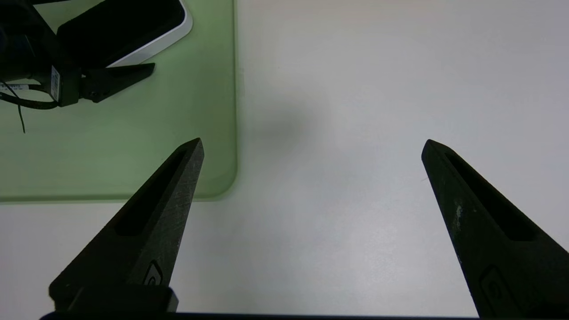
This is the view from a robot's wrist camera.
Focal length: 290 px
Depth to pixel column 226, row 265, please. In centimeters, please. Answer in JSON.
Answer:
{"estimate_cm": 30.3}
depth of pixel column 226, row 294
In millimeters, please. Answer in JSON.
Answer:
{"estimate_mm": 302}
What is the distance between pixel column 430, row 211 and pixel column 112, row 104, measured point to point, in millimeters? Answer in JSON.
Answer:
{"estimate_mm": 357}
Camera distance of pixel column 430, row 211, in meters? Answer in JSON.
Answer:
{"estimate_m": 0.294}
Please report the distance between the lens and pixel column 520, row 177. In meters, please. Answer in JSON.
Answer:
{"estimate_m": 0.290}
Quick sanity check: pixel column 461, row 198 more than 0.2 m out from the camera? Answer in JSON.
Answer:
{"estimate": false}
